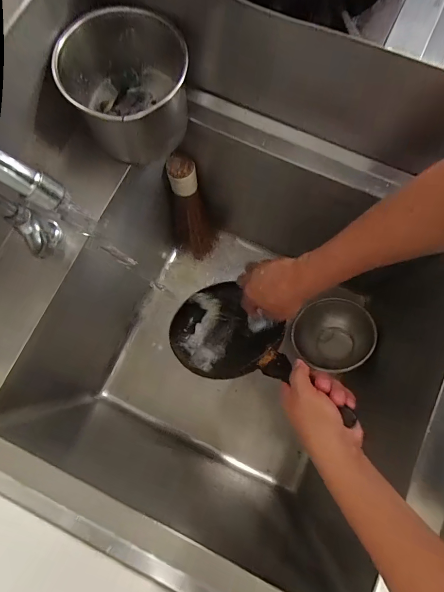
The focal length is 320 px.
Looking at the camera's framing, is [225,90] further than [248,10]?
Yes

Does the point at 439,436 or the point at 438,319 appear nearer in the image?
the point at 439,436

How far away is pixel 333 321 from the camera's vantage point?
0.759 meters

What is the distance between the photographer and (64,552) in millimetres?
325

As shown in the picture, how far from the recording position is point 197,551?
14.40 inches

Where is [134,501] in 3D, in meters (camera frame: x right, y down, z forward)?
(-0.109, 0.257, 0.391)

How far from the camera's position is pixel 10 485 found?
37.8 cm

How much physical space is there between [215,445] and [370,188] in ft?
1.947

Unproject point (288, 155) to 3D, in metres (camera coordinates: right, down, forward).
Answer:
(0.098, -0.205, 0.469)

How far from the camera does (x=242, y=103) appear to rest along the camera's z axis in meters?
0.469

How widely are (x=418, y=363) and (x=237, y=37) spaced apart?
0.711 meters

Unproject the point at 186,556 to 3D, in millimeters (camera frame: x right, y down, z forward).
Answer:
(-41, 304, 364)

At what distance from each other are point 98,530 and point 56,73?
1.748ft

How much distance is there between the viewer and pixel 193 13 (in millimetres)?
381

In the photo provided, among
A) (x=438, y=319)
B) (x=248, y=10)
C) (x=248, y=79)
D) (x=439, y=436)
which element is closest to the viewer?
(x=248, y=10)

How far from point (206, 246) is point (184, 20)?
47.1 cm

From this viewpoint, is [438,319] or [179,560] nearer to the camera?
[179,560]

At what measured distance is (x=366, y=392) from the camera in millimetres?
753

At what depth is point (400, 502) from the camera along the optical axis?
312 millimetres

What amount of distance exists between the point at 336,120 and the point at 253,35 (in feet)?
0.474

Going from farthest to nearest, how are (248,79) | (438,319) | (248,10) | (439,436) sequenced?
(438,319) > (248,79) > (439,436) > (248,10)

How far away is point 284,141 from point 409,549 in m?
0.501

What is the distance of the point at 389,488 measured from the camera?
324 mm
